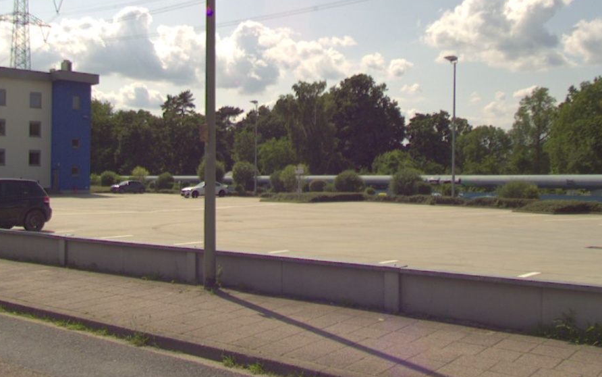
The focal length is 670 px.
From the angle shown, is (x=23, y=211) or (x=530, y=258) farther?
(x=23, y=211)

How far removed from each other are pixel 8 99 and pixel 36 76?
12.5 feet

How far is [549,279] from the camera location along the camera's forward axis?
10252 millimetres

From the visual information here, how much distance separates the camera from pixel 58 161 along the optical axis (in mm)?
70609

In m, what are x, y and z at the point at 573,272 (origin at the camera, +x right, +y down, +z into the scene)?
(4.44, 1.32, 11.36)

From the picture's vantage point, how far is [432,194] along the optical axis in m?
43.2

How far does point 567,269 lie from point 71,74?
66.7 metres

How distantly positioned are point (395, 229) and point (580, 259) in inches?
337

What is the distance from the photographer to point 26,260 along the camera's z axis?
11.3 meters

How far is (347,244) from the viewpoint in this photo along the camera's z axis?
16.5 meters

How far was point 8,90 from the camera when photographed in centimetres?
6807

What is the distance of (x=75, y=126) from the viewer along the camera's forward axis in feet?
235

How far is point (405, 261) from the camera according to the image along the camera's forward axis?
41.8ft

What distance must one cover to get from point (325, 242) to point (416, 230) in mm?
5662

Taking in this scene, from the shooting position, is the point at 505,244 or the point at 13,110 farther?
the point at 13,110

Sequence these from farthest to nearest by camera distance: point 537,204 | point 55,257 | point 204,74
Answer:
point 537,204 > point 55,257 > point 204,74

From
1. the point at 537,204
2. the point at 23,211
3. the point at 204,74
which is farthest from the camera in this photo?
the point at 537,204

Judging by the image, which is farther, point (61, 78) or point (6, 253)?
point (61, 78)

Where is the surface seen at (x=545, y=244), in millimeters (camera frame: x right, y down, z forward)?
(6100, 1350, 17350)

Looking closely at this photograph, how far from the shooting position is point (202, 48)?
809 centimetres

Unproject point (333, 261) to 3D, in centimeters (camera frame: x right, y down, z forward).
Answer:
(59, 130, 1260)

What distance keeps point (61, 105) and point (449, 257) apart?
2521 inches

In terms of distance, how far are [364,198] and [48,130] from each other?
135 feet
